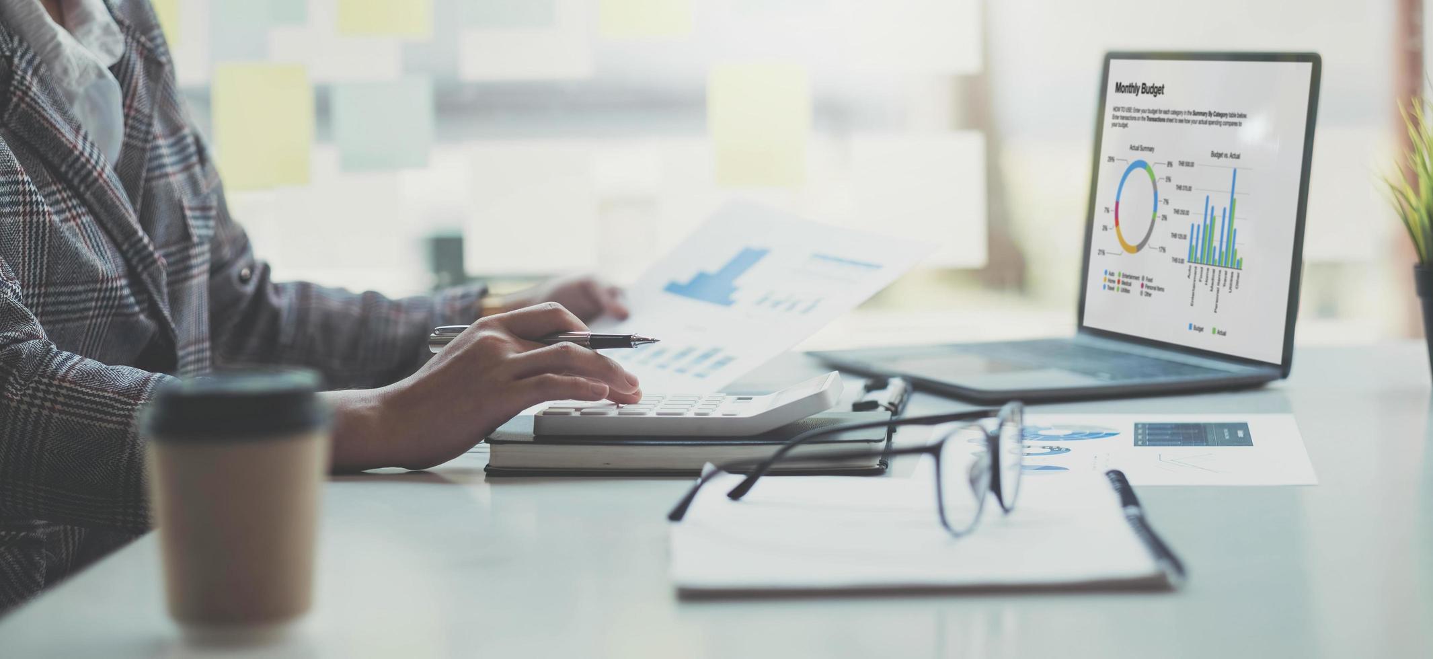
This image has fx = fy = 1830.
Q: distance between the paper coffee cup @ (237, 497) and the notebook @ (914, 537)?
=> About 0.274 m.
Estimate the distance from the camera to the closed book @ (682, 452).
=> About 0.906 m.
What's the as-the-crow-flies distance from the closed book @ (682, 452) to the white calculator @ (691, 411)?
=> About 0.032 m.
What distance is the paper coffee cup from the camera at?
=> About 0.629 m.
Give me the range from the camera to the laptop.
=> About 1.182 m.
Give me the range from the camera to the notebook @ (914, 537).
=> About 0.749 m.
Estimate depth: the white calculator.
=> About 0.932 m.
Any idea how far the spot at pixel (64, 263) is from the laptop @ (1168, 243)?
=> About 0.678 m.
